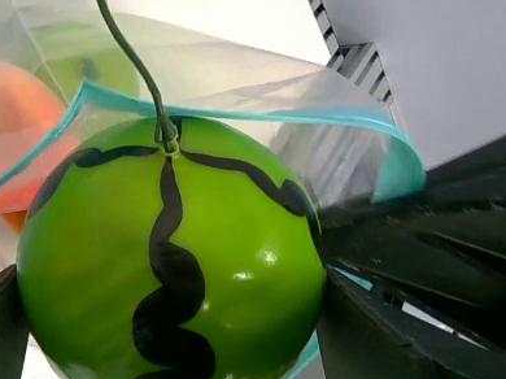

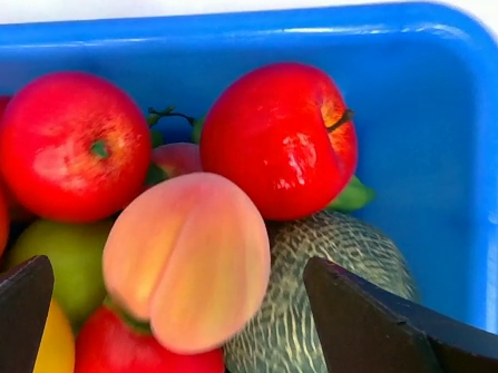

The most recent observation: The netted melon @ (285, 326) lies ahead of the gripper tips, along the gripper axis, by 12 mm.
